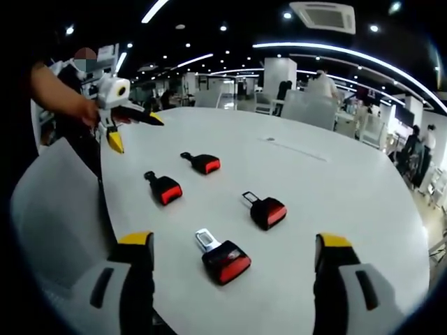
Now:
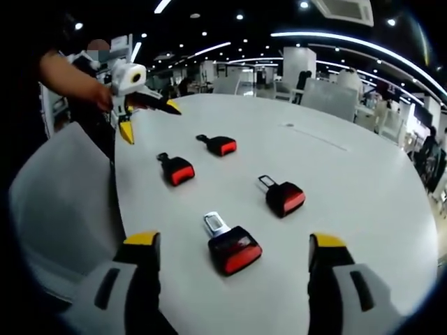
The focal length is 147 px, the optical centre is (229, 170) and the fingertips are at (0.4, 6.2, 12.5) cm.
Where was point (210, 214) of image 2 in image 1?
[201, 231]
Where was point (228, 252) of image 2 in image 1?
[220, 264]
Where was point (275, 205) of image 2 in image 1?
[259, 219]
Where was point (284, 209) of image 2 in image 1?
[268, 222]
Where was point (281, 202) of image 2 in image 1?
[265, 216]
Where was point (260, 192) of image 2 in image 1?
[244, 208]
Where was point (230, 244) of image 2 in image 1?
[222, 257]
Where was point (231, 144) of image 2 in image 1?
[215, 162]
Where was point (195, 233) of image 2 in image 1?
[188, 249]
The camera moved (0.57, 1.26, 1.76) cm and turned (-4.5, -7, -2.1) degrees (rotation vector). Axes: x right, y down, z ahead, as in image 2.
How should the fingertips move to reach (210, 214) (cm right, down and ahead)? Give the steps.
In image 1: (201, 231)
Lens distortion: small
Corrected for the turn = (201, 231) rotated by (4.5, 7, 2.1) degrees = (218, 216)
Parallax in x = 218 - 210 = 8 px, too small to triangulate
Estimated depth: about 19.9 cm
Right of the camera: about -2.6 cm
Down from the camera: about 6.2 cm
From the fingertips = (right, down, depth) - fingertips = (-2.6, 6.2, 19.9) - (0.4, 6.2, 12.5) = (-3.0, 0.0, 7.4) cm
Would the fingertips close on that exact spot? no
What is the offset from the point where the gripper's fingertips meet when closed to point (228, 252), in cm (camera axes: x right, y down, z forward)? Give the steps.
In image 1: (220, 264)
Lens distortion: too large to triangulate
Estimated depth: about 13.3 cm
Right of the camera: about -0.1 cm
Down from the camera: about 8.3 cm
From the fingertips = (right, down, depth) - fingertips = (-0.1, 8.3, 13.3) - (0.4, 6.2, 12.5) = (-0.5, 2.1, 0.8) cm
Would the fingertips close on that exact spot? no
